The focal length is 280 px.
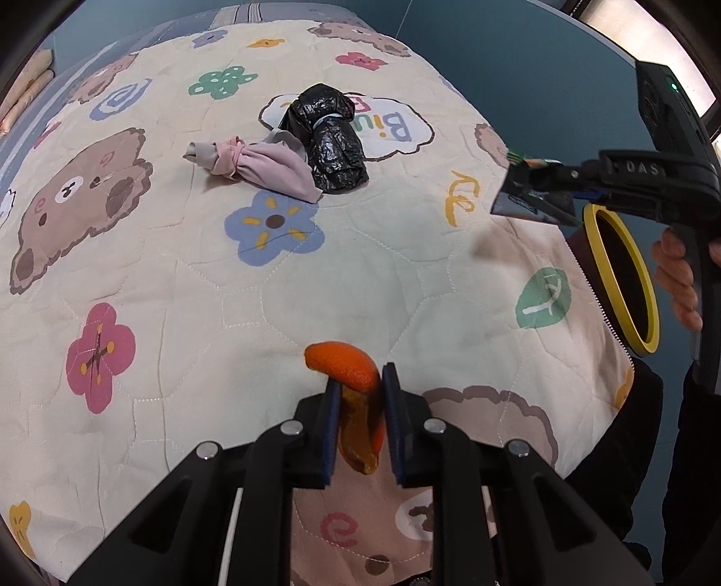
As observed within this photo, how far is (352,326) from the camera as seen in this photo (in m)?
0.181

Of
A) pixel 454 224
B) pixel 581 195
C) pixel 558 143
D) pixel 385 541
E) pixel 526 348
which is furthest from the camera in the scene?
pixel 558 143

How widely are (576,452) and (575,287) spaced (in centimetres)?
17.5

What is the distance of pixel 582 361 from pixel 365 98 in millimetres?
388

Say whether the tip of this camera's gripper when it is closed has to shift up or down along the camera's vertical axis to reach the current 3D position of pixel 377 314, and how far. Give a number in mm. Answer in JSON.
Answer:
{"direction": "up", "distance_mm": 30}

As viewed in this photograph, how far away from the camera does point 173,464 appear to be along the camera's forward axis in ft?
0.386

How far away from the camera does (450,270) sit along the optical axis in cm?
21.2

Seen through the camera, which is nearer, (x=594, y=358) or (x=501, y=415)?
(x=501, y=415)

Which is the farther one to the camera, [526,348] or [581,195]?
[526,348]

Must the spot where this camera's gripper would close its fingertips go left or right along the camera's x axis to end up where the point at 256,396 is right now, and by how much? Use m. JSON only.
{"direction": "left", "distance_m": 0.061}

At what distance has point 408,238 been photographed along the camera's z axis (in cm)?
21.6

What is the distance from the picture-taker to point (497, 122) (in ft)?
2.278

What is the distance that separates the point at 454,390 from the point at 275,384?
0.115 m

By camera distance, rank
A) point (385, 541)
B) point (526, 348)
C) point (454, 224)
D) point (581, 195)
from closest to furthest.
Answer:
point (385, 541) → point (581, 195) → point (526, 348) → point (454, 224)

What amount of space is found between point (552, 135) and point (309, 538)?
3.042ft

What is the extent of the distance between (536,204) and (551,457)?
0.642ft

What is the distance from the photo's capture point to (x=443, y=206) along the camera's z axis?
0.776ft

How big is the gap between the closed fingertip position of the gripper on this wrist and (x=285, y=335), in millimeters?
64

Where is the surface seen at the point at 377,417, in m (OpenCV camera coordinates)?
(0.007, 0.046, 0.109)

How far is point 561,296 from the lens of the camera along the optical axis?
226mm

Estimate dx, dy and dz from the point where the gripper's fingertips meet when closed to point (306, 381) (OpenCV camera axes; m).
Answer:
(-0.032, 0.010, 0.030)

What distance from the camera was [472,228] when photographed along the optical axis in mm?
233

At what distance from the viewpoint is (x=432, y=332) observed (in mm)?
189

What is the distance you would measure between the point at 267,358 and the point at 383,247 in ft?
0.384

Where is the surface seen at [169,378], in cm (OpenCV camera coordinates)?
(-12.0, 4.5, 14.0)

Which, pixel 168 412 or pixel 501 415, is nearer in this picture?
pixel 168 412

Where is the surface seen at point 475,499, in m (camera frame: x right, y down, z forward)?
(0.026, 0.044, 0.047)
